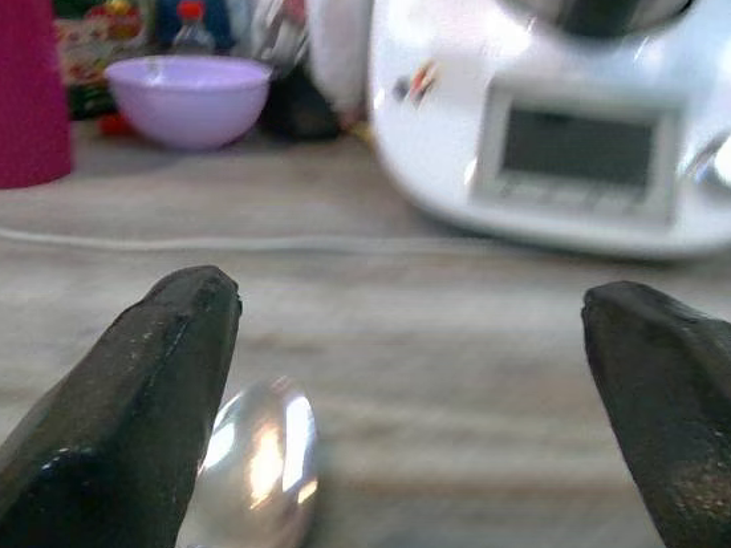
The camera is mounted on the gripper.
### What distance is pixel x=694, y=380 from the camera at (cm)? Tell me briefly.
6.9 centimeters or so.

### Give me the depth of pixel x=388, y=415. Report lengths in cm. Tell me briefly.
About 21.4 centimeters.

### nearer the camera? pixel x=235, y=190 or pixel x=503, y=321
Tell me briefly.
That would be pixel x=503, y=321.

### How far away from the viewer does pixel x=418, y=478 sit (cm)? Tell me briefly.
18.9 centimeters or so.

